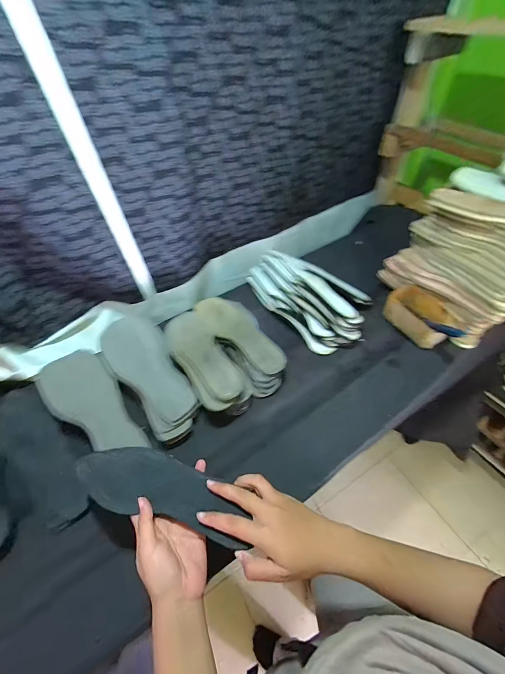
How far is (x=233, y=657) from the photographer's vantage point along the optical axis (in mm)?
930

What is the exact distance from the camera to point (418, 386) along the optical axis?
2.024ft

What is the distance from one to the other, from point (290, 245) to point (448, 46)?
0.67 metres

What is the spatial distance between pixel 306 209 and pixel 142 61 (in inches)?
25.30

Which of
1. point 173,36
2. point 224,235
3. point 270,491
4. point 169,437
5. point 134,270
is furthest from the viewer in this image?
point 224,235

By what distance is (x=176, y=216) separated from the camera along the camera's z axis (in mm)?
721

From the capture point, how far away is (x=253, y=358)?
560mm

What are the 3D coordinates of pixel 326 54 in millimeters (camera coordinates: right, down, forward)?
(179, -680, 707)

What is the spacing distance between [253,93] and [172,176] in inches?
10.45

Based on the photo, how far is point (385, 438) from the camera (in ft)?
4.35

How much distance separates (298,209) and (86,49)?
2.262ft

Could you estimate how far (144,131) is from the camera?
58.8cm

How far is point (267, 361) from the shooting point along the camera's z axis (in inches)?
21.57

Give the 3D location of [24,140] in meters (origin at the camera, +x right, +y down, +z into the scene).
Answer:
(-0.378, -0.325, 0.486)

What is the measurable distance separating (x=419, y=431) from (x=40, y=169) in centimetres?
148.4

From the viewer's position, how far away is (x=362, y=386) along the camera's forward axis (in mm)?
606

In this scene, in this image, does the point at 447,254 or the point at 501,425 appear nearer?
the point at 447,254

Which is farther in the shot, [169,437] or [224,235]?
[224,235]

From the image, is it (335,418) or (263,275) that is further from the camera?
(263,275)

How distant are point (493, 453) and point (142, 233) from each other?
1.44 metres

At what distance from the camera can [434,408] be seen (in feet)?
3.62

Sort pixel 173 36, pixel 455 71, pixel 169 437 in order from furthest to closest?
1. pixel 455 71
2. pixel 173 36
3. pixel 169 437

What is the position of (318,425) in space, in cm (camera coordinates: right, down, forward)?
(12.8, 17.0, 56.6)
